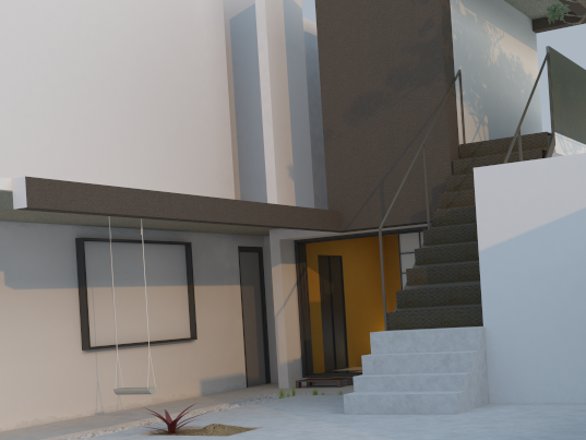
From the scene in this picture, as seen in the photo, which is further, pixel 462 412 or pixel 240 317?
pixel 240 317

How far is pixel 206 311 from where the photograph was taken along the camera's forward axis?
13.1m

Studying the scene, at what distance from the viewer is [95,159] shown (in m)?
11.6

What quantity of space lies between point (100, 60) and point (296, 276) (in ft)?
12.8

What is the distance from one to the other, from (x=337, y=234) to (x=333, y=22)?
274 cm

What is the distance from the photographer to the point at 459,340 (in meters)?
8.95

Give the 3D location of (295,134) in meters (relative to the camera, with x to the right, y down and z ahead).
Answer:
(0.04, -1.20, 13.86)

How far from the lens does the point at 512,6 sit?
1400cm

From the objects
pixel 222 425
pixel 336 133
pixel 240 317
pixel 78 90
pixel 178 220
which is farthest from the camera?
pixel 240 317

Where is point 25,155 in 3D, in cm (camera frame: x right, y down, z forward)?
(-289, -68, 1074)

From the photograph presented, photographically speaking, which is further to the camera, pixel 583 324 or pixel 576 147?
pixel 576 147

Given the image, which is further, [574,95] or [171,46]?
[171,46]

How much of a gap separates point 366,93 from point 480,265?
3894 millimetres

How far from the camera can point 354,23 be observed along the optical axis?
12.4 meters

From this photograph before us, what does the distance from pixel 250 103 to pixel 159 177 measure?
2.61 m

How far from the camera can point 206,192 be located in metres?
13.3

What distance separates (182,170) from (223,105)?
141 centimetres

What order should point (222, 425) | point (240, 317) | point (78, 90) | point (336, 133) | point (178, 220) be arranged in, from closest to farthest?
point (222, 425), point (178, 220), point (78, 90), point (336, 133), point (240, 317)

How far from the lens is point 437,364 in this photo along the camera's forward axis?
8854 millimetres

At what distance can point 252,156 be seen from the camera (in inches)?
573

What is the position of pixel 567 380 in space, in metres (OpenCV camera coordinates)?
(2.49, 1.45, 8.53)

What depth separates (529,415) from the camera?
784cm

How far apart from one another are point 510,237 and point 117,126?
210 inches
